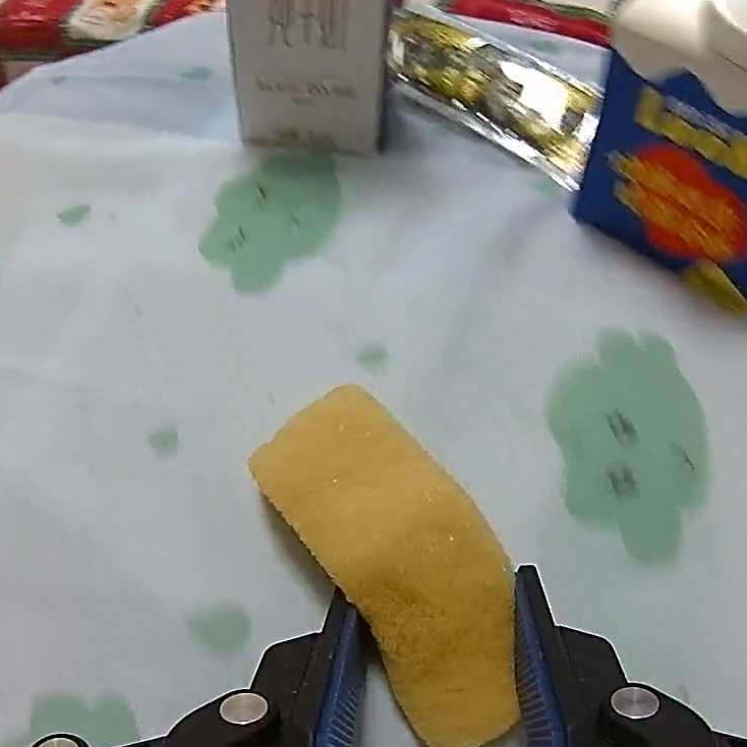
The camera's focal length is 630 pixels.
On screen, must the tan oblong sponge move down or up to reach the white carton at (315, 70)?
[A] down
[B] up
B
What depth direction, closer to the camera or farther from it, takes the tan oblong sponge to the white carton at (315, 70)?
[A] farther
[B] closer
A
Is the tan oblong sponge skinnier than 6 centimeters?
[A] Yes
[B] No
A
